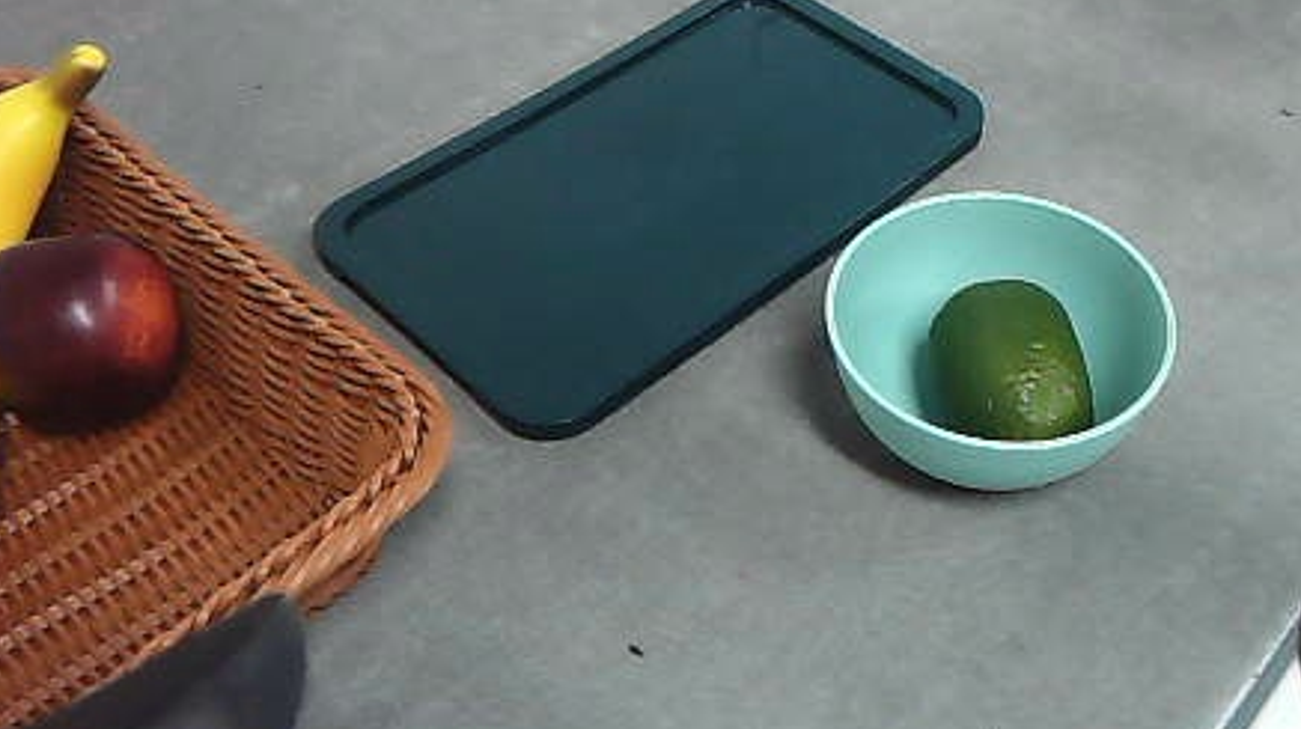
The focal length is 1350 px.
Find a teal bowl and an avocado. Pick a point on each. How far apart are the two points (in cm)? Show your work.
Teal bowl: pixel (894, 275), depth ≈ 50.4 cm
Avocado: pixel (1007, 358), depth ≈ 46.1 cm
Gap in the image plane ≈ 4.6 cm
Depth gap = 50.4 - 46.1 = 4.3 cm
Straight-line distance = √(gap in the image plane² + depth gap²) = √(4.6² + 4.3²) = 6.3 cm
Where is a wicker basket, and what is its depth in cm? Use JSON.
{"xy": [299, 432], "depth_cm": 46.4}
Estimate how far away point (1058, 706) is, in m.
0.42
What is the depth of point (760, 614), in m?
0.45
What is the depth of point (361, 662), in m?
0.43
